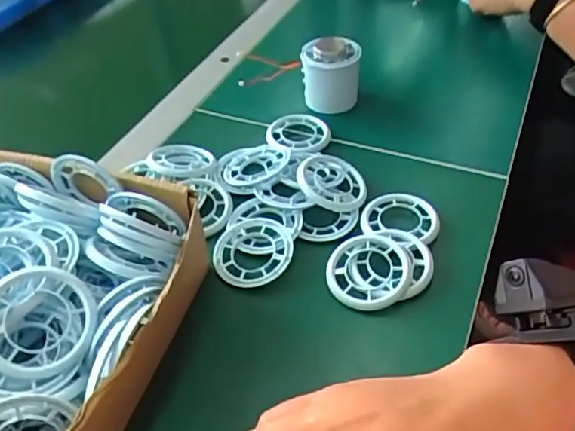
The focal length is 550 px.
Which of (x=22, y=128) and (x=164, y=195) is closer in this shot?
(x=164, y=195)

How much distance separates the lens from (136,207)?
35.4cm

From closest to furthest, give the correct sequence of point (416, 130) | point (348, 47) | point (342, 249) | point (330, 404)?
point (330, 404) → point (342, 249) → point (348, 47) → point (416, 130)

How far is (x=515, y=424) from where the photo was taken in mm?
260

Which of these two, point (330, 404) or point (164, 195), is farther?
point (164, 195)

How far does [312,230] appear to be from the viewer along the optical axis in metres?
0.411

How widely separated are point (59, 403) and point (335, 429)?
0.136 meters

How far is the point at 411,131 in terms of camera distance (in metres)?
0.672

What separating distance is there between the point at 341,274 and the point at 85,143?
0.884 meters

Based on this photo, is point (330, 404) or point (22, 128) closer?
point (330, 404)

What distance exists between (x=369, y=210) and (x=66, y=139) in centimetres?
84.8

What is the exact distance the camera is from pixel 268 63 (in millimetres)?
514

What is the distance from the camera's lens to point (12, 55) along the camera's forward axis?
888 mm

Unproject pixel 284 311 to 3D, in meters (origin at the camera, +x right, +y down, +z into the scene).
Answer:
(-0.002, 0.065, 0.370)

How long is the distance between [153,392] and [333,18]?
0.480 metres

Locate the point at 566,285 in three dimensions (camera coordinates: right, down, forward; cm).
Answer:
(15.1, 3.8, 29.7)

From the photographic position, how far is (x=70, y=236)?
0.329 meters

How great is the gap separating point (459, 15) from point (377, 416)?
60.8 cm

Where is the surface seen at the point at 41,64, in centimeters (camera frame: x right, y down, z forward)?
(-40.6, -24.9, 90.6)

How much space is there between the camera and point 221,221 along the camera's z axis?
0.423 m

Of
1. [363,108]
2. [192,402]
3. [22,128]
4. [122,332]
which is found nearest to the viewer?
[122,332]

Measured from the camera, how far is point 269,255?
39.6 centimetres

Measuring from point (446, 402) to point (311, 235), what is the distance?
183mm
